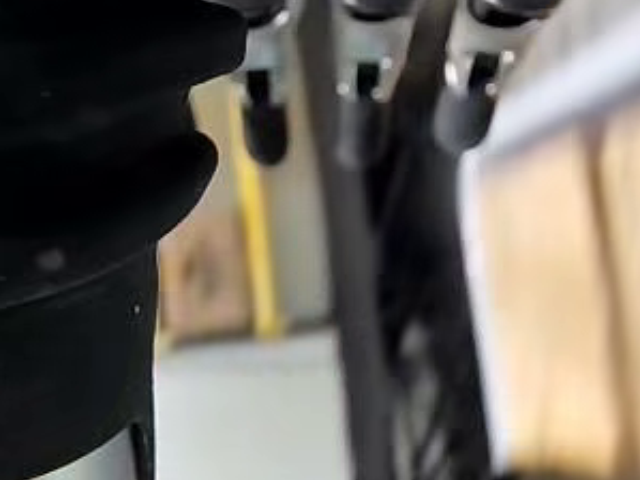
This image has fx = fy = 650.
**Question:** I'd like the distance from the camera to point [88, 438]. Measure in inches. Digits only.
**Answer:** 3.0

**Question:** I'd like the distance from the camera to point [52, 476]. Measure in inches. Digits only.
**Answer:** 3.0

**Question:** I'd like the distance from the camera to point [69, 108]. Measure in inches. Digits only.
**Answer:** 2.0

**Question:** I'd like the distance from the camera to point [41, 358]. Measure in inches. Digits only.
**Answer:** 2.6

